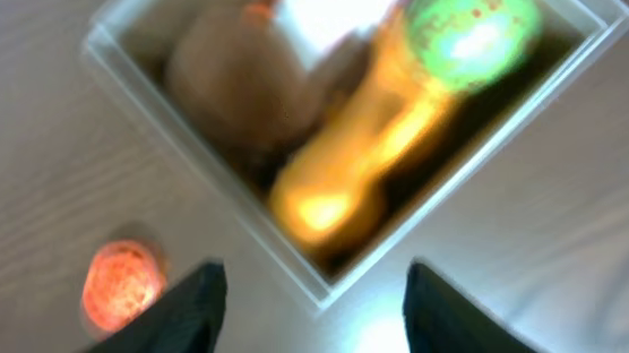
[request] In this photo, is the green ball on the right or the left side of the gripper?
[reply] right
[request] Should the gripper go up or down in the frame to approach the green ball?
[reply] up
